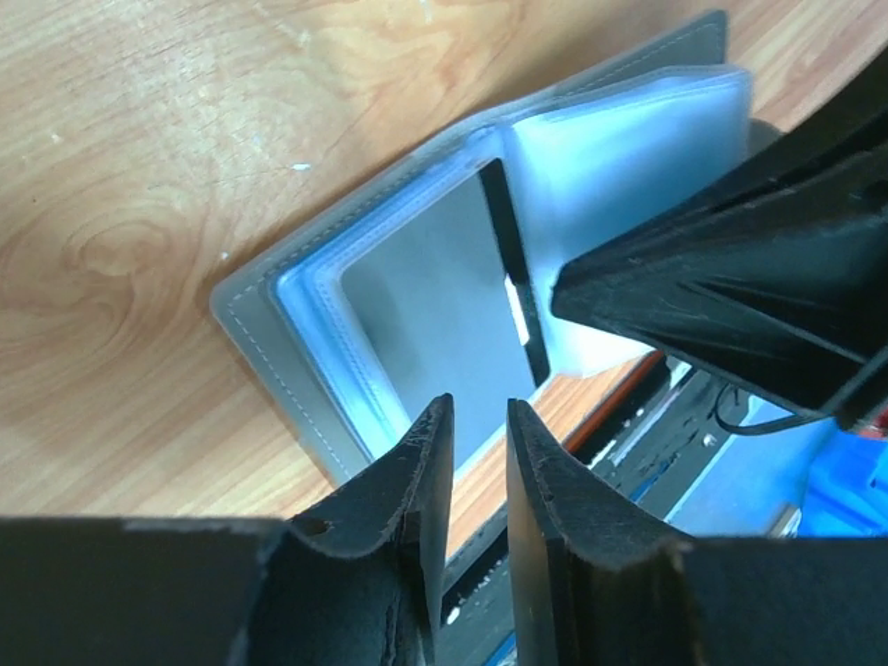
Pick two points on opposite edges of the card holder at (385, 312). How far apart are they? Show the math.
Physical size ≈ 14.3 cm
Opposite edges: (289, 410), (749, 104)
Apparent size = √((749 - 289)² + (410 - 104)²) = 552 px
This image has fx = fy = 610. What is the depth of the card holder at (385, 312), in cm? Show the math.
Depth = focal length × physical size / apparent size = 610 × 14.3 / 552 = 15.8 cm
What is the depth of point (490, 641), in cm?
28.6
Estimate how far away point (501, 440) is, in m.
0.22
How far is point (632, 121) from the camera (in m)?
0.15
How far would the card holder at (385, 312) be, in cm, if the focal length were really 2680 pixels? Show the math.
Depth = focal length × physical size / apparent size = 2680 × 14.3 / 552 = 69.4 cm
